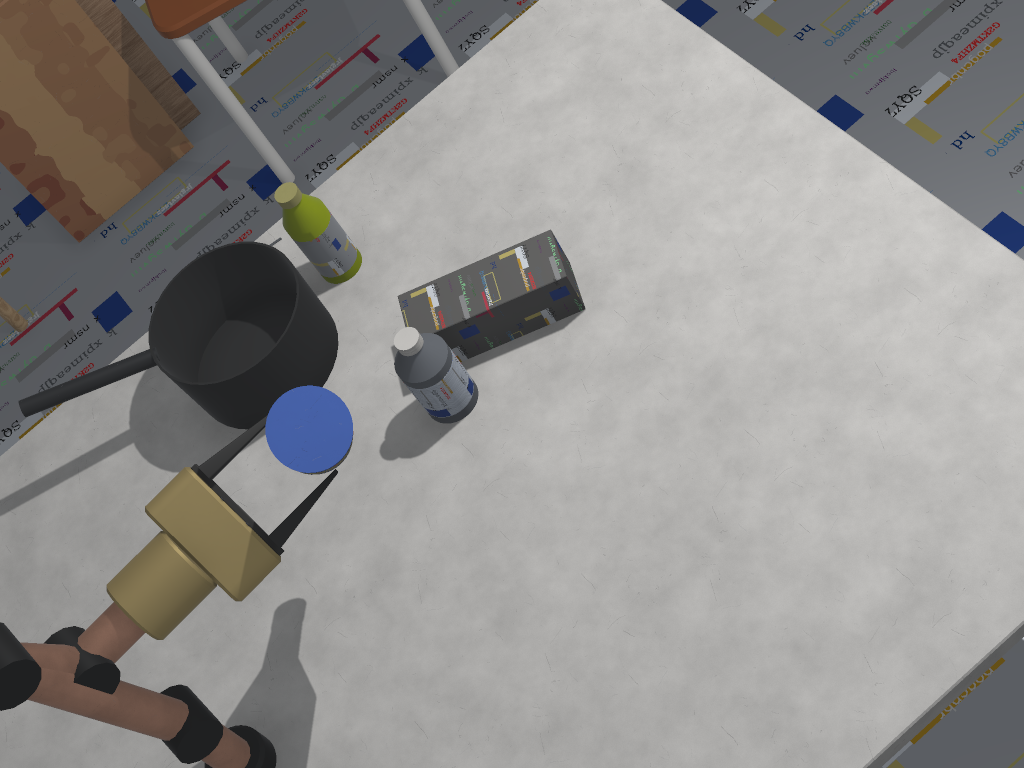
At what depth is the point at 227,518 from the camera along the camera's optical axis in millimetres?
1606

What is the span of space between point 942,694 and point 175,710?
743 mm

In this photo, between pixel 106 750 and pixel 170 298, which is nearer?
pixel 106 750

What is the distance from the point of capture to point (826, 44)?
301.2cm

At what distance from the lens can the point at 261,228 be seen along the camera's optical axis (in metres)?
3.27

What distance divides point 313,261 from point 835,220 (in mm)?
636

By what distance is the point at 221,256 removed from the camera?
2.09m

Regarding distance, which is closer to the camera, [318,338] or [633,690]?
[633,690]

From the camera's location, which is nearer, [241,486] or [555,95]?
[241,486]

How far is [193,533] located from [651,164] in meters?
0.77

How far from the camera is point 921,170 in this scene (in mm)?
2809

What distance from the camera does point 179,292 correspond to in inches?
82.51

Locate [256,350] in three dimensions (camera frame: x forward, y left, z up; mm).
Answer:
(2127, 318, 42)

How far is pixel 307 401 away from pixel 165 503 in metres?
0.21

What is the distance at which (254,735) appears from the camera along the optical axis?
1814mm

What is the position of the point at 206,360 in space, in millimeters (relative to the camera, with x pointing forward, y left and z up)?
(2148, 384, 30)

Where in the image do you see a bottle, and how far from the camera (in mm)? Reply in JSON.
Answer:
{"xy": [309, 430], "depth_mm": 1486}

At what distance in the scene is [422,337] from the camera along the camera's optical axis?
6.220 feet
